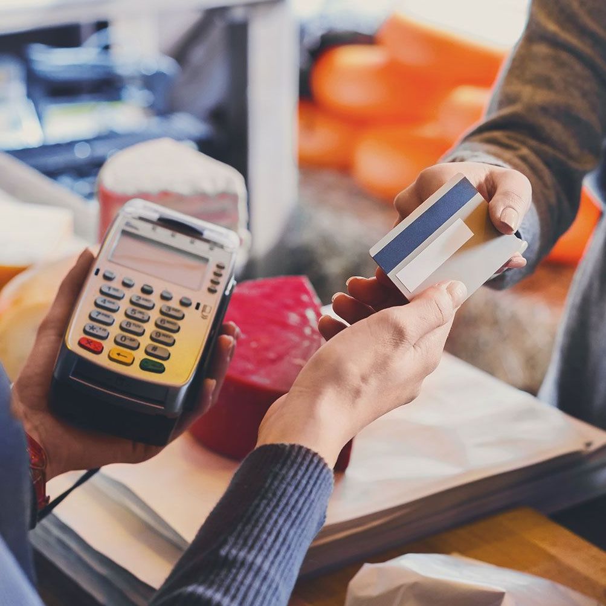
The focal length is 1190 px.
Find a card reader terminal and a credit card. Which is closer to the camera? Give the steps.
Card reader terminal: at (145, 323), depth ~ 77.7 cm
Credit card: at (446, 242), depth ~ 70.0 cm
Compare the depths: 70.0 < 77.7
Closer: credit card
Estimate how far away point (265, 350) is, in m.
0.84
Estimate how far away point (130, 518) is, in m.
0.79
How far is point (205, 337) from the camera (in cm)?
77.0
